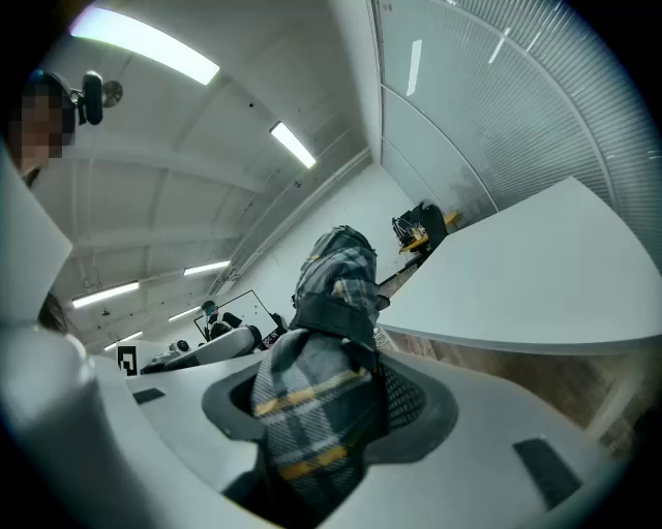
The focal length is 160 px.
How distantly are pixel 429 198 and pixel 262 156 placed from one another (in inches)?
124.67

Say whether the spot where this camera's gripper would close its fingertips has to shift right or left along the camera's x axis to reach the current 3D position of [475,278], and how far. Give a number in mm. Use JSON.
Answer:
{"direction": "right", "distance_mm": 512}

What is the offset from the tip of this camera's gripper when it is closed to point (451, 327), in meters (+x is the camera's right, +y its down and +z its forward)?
(0.341, 0.111, 0.256)

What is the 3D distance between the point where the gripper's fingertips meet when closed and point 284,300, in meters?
4.712

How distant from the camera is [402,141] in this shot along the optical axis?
166.1 centimetres

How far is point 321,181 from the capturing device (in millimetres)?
3637

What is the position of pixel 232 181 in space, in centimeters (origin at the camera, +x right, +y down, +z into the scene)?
(-196.9, -172.6, 255.4)

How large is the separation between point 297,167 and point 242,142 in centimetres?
148.5

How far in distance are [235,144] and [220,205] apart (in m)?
1.453

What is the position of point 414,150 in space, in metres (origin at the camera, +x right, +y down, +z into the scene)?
(1.063, -1.534, 1.607)

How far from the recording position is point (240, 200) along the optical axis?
3230 millimetres

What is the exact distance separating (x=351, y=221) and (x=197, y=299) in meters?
5.533

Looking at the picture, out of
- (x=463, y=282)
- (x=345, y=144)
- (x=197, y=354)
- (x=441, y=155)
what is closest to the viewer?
(x=197, y=354)

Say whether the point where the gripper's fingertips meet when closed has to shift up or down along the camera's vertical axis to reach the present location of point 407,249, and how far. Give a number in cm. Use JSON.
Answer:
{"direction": "up", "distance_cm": 29.8}

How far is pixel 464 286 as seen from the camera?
0.452m

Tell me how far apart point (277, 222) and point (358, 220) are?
7.005ft

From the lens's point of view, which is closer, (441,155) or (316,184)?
(441,155)

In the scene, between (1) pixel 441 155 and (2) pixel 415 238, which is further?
(2) pixel 415 238

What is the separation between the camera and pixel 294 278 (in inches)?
170.19

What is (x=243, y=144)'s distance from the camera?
6.799ft

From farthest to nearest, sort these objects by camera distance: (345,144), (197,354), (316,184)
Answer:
(316,184), (345,144), (197,354)

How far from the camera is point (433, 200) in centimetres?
212.3

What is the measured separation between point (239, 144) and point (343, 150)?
2.311 metres

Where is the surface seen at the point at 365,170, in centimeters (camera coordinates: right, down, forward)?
(79.6, -231.8, 332.2)

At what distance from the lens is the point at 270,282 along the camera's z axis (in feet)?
15.062

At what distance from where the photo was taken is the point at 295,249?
13.745 feet
